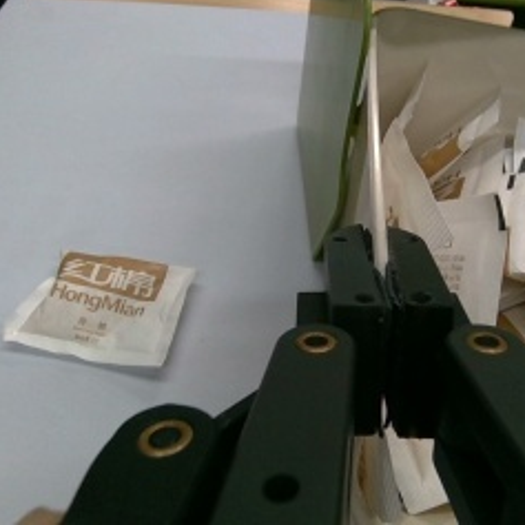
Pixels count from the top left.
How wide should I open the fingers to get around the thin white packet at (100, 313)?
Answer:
4.3 cm.
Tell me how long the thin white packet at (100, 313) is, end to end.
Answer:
6.2 cm.
